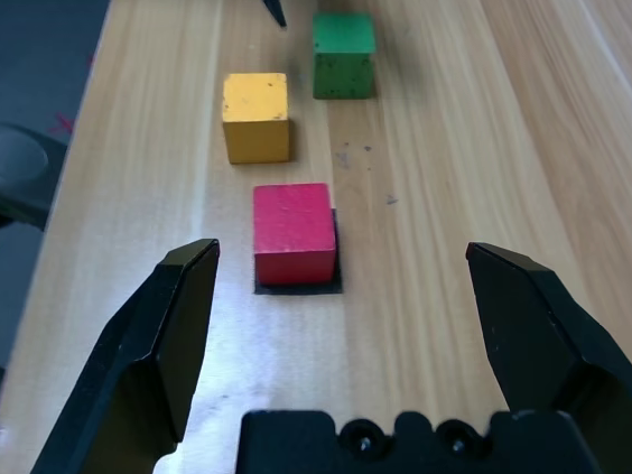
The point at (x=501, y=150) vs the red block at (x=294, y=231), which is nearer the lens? red block at (x=294, y=231)
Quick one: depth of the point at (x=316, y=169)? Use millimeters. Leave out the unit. 285
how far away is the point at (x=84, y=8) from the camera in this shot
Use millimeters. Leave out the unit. 1541
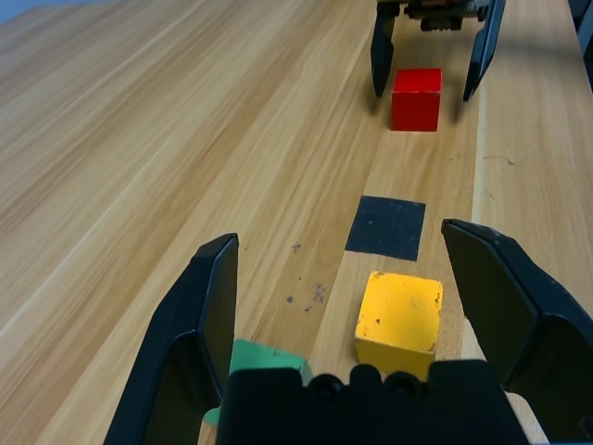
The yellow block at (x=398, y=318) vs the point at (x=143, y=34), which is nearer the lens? yellow block at (x=398, y=318)
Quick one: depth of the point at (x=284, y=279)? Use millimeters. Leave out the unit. 253
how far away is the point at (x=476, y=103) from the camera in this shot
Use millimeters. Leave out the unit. 343
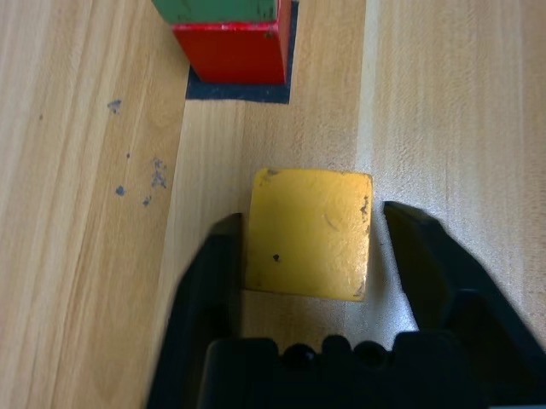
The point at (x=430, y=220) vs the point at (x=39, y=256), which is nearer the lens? point at (x=430, y=220)
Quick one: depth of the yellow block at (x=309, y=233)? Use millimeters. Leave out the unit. 109
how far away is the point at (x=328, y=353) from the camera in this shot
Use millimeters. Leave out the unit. 63
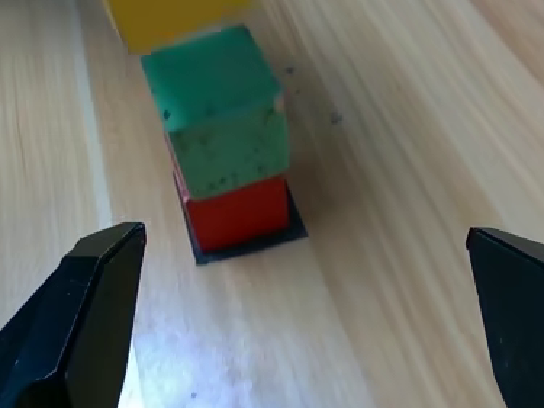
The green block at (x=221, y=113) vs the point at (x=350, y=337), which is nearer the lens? green block at (x=221, y=113)
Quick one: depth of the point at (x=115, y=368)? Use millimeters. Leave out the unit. 104
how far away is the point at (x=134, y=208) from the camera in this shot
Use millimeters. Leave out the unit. 260
